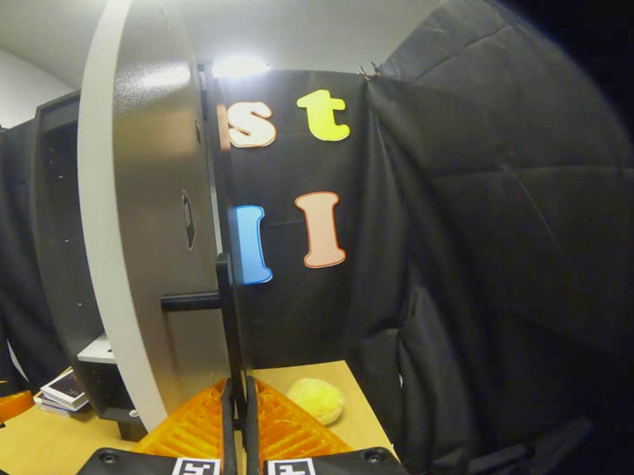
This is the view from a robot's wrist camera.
Seen from the camera, the spot at 435,292 lies at a depth of 87.6 centimeters.
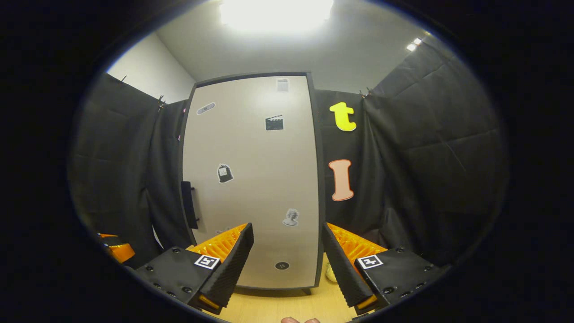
Seen from the camera, the spot at 388,199 lies at a depth of 83.0 centimeters.
